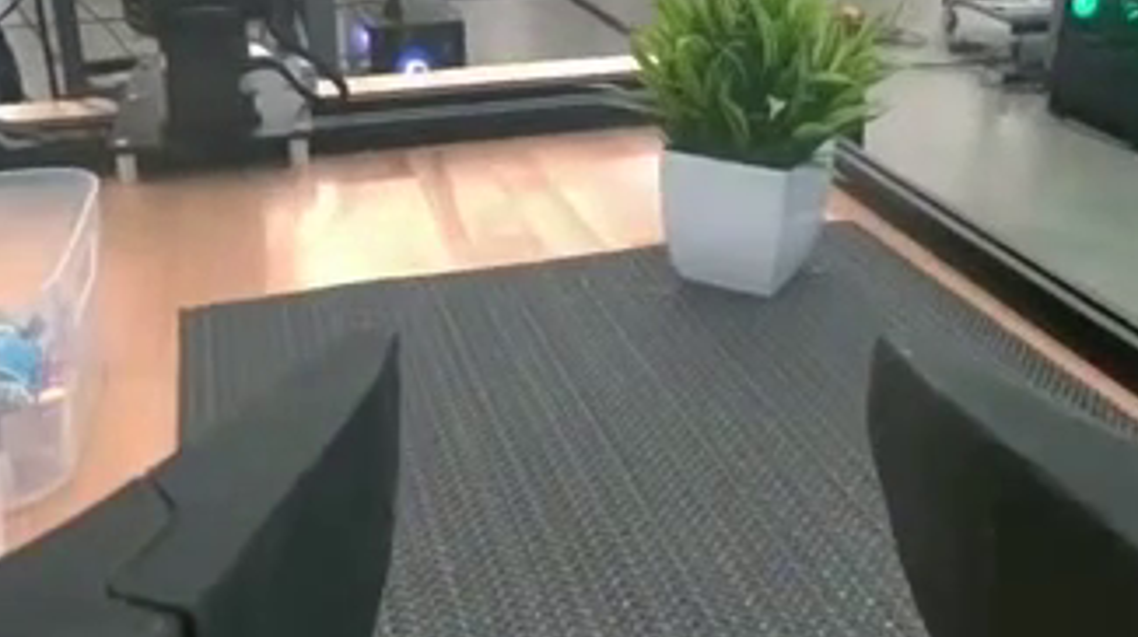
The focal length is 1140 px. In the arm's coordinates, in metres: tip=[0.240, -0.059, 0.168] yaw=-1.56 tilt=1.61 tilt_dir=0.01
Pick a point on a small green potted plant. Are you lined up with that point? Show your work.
Small green potted plant: at (751, 103)
Spot straight below the gripper: below the picture
Offset right in the picture ≈ 0.080 m
Offset up in the picture ≈ 0.402 m
Picture right, in the arm's axes = (cos(yaw), sin(yaw)) = (cos(-1.56), sin(-1.56)) = (0.011, -1.000)
Picture up, in the arm's axes = (-sin(yaw), cos(yaw)) = (1.000, 0.011)
Move = offset right × picture right + offset up × picture up = 0.080 × (0.011, -1.000) + 0.402 × (1.000, 0.011) = (0.403, -0.076) m
New position = tip + move = (0.240, -0.059) + (0.403, -0.076) = (0.643, -0.135) m
Distance to move = √(0.403² + (-0.076)²) = 0.410 m
Lined up (within 0.02 m)? 0.410 ≥ 0.02, so no
